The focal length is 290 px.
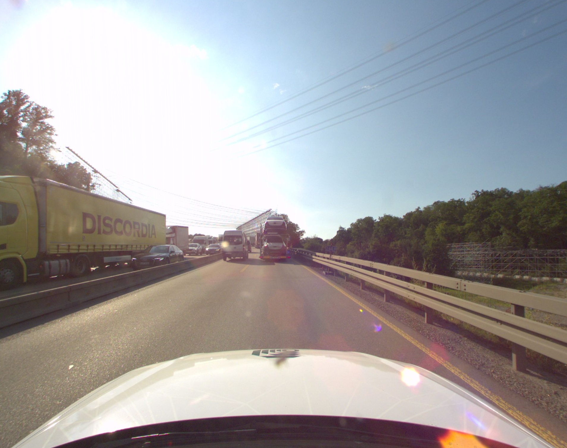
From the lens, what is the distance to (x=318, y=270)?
1592 centimetres

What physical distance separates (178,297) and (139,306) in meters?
1.33

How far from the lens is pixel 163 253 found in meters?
16.5

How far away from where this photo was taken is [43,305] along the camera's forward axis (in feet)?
19.5

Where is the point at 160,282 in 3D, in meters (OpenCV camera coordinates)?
(-4.87, 2.29, 11.14)

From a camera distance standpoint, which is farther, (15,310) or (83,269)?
(83,269)

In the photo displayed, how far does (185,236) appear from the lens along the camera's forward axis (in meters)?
31.3

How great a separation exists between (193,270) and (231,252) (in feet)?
24.9

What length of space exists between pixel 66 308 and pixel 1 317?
5.04 ft

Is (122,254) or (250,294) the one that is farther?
(122,254)

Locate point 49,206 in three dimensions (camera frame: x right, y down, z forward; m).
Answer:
(-9.27, -0.67, 11.10)

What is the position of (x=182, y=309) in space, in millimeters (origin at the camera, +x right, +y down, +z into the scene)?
(-2325, 1945, 6422)

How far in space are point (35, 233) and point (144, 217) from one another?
974cm

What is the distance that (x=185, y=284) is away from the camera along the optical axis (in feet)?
34.0

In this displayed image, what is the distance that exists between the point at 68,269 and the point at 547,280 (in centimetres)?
10690

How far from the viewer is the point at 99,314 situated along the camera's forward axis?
19.4ft

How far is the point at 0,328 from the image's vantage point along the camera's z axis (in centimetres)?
490

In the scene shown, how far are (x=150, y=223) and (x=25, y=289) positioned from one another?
12.0 meters

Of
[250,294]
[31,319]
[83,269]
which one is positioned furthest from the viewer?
[83,269]

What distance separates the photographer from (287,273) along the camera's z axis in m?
14.1

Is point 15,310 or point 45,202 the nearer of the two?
point 15,310

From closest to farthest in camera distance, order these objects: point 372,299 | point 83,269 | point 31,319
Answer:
point 31,319
point 372,299
point 83,269

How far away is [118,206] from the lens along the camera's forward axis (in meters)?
16.5
